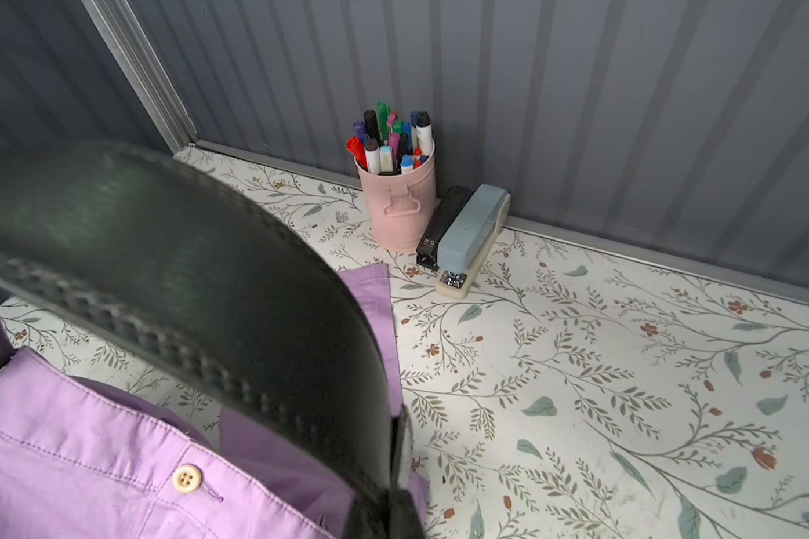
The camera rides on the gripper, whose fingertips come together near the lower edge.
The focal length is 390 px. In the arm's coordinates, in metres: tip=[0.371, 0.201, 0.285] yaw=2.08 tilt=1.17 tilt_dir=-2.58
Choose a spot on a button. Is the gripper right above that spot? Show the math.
Button: at (187, 480)
Where the gripper would land: (389, 512)
Error right in the image ≈ -0.128 m
Error up in the image ≈ 0.042 m
Image right, in the arm's axes = (cos(yaw), sin(yaw)) = (cos(2.08), sin(2.08)) = (-0.487, 0.873)
Image up, in the arm's axes = (-sin(yaw), cos(yaw)) = (-0.873, -0.487)
Move = error right * image right + error up * image up = -0.128 * (-0.487, 0.873) + 0.042 * (-0.873, -0.487) = (0.026, -0.132) m
New position = tip + move = (0.371, 0.201) + (0.026, -0.132) = (0.397, 0.069) m
Length of the move = sqrt(0.026^2 + (-0.132)^2) = 0.135 m
Lined up (within 0.02 m)? 0.135 >= 0.02, so no
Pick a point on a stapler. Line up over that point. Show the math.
Stapler: at (468, 238)
Where the gripper would land: (389, 512)
Error right in the image ≈ 0.062 m
Error up in the image ≈ 0.294 m
Image right, in the arm's axes = (cos(yaw), sin(yaw)) = (cos(2.08), sin(2.08)) = (-0.487, 0.873)
Image up, in the arm's axes = (-sin(yaw), cos(yaw)) = (-0.873, -0.487)
Move = error right * image right + error up * image up = 0.062 * (-0.487, 0.873) + 0.294 * (-0.873, -0.487) = (-0.287, -0.089) m
New position = tip + move = (0.371, 0.201) + (-0.287, -0.089) = (0.084, 0.112) m
Length of the move = sqrt((-0.287)^2 + (-0.089)^2) = 0.300 m
Lined up to begin with (within 0.02 m)? 0.300 >= 0.02, so no
